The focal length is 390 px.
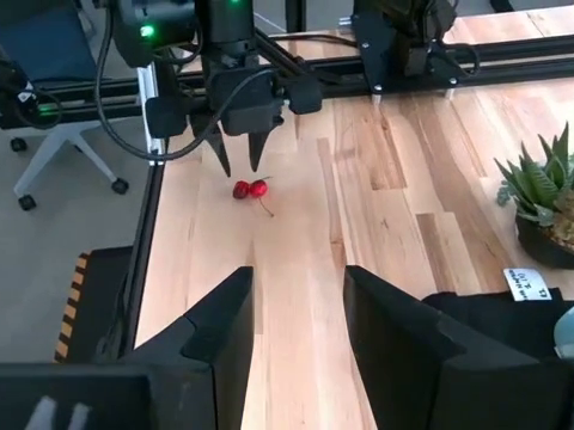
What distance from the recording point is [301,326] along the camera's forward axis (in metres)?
0.39

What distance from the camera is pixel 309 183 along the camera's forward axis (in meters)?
0.50

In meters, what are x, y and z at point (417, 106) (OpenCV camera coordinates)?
(0.189, -0.157, 0.571)

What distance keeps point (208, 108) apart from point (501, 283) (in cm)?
34.8

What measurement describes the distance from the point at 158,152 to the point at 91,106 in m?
0.17

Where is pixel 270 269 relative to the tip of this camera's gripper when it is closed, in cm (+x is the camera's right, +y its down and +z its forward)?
(-2.3, 4.2, 32.1)

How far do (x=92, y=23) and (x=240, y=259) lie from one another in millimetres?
1544

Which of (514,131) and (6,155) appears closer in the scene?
(514,131)

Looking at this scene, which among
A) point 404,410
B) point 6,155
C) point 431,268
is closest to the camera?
point 404,410

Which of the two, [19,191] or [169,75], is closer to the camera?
[169,75]

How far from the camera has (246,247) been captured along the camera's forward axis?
44.9 cm

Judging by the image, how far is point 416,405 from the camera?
6.6 centimetres

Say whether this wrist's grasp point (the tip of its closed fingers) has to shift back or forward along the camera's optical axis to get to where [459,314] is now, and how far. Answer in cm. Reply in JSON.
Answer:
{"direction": "forward", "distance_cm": 25.4}

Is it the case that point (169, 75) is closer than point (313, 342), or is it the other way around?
point (313, 342)

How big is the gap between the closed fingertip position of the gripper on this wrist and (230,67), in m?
0.29

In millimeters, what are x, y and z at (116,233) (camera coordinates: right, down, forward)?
(-666, 72, 1480)

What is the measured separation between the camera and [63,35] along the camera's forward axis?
1346 millimetres

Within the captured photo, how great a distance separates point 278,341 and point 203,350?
34.0cm

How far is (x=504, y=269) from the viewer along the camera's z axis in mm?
420

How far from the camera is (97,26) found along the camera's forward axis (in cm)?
152.9

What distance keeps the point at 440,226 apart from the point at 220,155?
26.3 cm

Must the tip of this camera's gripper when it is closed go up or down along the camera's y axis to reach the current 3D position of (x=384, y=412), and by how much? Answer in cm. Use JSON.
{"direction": "down", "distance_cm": 2.2}

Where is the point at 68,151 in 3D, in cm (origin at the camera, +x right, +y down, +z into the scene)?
(-101.6, -29.8, 174.5)

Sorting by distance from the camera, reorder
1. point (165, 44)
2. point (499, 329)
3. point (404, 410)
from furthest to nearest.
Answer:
1. point (499, 329)
2. point (165, 44)
3. point (404, 410)

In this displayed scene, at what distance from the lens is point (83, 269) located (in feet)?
4.47

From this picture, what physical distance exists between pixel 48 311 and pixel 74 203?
47.3cm

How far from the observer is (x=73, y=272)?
54.46 inches
